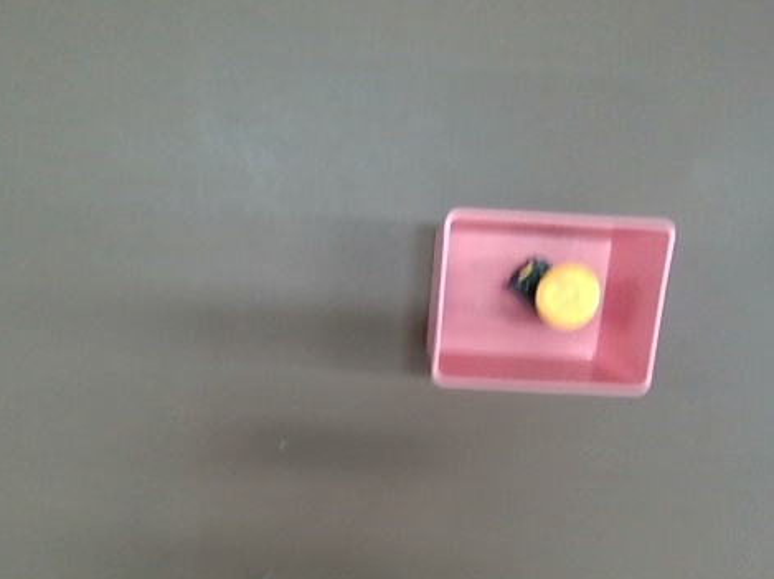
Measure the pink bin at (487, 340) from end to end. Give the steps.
Actual size ≈ 15.1 cm
Opposite edges: (432, 296), (661, 308)
Size in pixels = sqrt((661 - 432)^2 + (308 - 296)^2) = 229 px
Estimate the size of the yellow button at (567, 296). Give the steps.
Actual size ≈ 4.0 cm
Opposite edges: (567, 263), (567, 329)
Size in pixels = 329 - 263 = 66 px
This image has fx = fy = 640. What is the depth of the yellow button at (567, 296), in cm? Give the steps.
Depth = focal length * actual size / size in pixels = 640 * 4.0 / 66 = 38.8 cm
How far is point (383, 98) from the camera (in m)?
0.44
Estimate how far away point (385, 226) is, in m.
0.46
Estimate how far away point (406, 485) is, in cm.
50.3
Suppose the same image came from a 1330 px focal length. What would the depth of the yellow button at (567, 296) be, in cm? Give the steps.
Depth = focal length * actual size / size in pixels = 1330 * 4.0 / 66 = 80.6 cm
